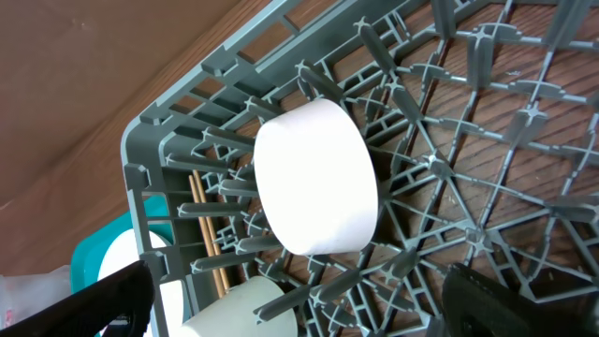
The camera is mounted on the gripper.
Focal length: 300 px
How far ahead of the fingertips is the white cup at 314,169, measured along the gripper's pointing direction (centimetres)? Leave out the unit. 11.6
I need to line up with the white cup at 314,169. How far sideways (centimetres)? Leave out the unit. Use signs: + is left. -1.2
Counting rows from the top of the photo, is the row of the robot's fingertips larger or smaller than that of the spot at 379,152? larger
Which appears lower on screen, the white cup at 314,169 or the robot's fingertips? the robot's fingertips
